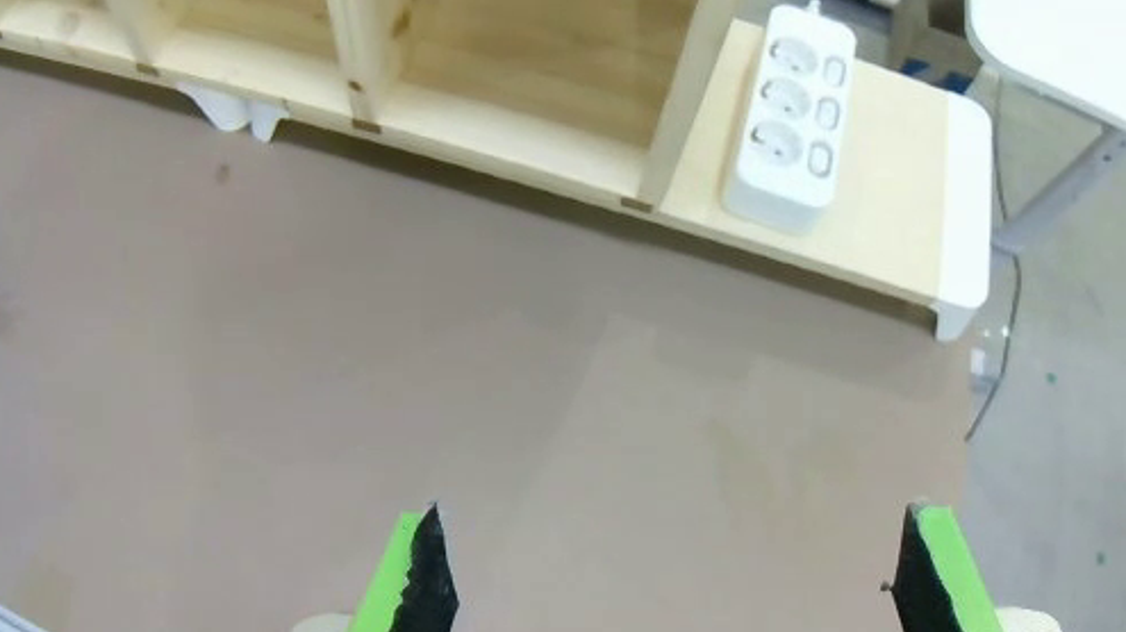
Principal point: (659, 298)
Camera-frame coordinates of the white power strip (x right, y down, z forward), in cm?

8.4, -9.5, 53.5

